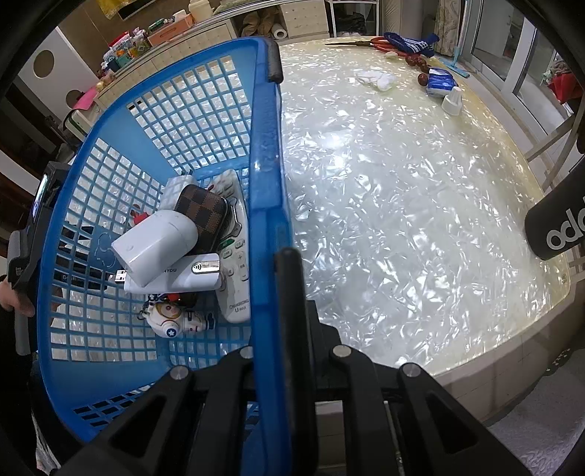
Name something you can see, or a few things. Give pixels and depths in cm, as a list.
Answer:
- white remote [236, 256]: 18.9 cm
- blue plastic lattice basket [267, 182]: 7.1 cm

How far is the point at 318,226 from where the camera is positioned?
0.816 ft

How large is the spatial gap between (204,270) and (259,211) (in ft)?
0.365

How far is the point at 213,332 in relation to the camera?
0.214 m

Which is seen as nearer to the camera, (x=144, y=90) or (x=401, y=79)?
(x=144, y=90)

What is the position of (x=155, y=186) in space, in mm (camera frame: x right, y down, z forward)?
(-157, -61, 223)

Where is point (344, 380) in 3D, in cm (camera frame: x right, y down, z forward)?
(1.6, 4.3, 5.8)

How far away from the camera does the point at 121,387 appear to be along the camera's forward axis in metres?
0.120

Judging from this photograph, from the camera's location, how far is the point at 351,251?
0.765 feet

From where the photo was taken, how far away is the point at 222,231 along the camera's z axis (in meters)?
0.197

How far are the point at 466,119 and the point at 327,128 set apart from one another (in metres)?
0.257

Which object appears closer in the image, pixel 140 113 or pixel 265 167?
pixel 265 167

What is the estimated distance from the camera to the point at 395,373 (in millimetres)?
61

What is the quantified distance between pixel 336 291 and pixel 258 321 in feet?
0.570

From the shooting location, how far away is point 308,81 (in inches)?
13.77

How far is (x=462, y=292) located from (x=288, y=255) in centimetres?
23.5

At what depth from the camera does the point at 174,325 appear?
0.591ft

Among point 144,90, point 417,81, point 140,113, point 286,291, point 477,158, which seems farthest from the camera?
point 417,81
